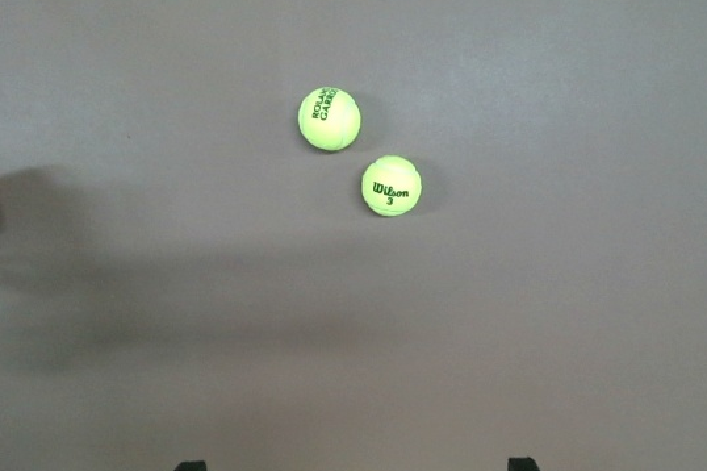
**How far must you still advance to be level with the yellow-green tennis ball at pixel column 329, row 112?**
15.5 in

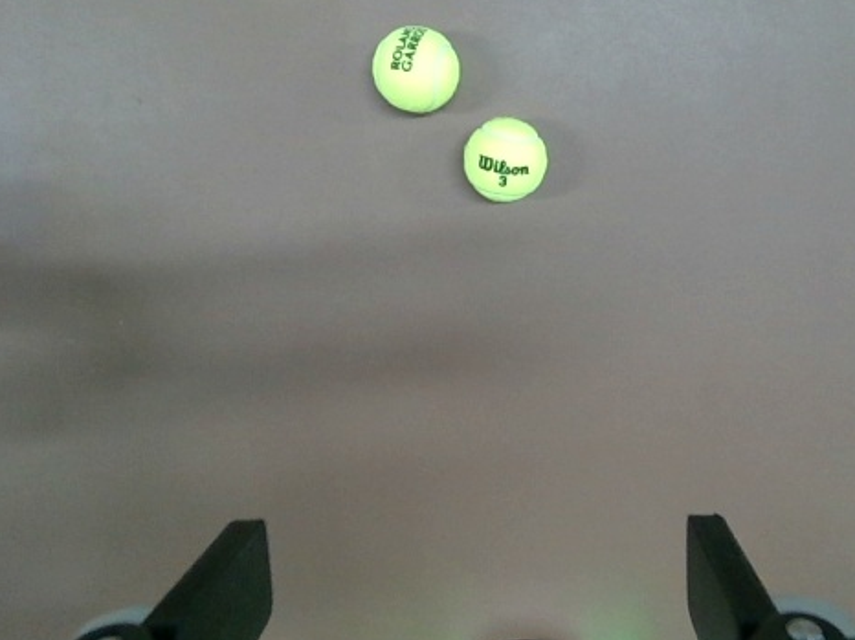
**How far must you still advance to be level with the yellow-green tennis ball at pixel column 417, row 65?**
15.5 in

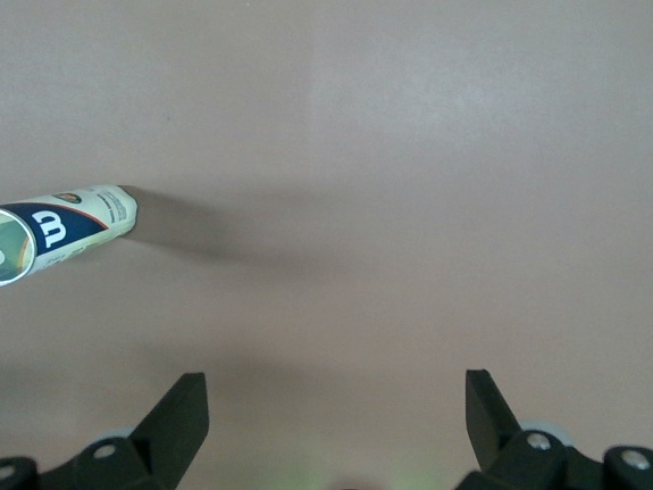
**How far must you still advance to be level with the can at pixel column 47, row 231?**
10.8 in

